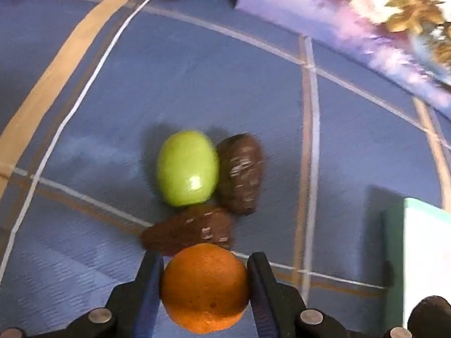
Comparing the green fruit at pixel column 186, row 158 and the orange at pixel column 203, row 285, the more distant object is the green fruit.
